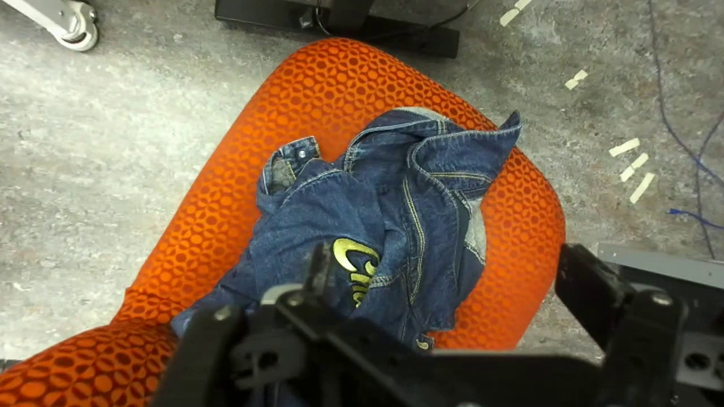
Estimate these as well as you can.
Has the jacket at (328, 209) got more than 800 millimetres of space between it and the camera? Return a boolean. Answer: False
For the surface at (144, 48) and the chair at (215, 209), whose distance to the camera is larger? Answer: The surface at (144, 48)
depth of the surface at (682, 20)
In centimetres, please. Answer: 130.4 centimetres
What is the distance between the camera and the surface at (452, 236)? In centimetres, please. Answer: 47.7 centimetres
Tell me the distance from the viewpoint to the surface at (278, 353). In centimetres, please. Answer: 11.4 centimetres
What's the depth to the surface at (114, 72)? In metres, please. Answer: 0.998 metres
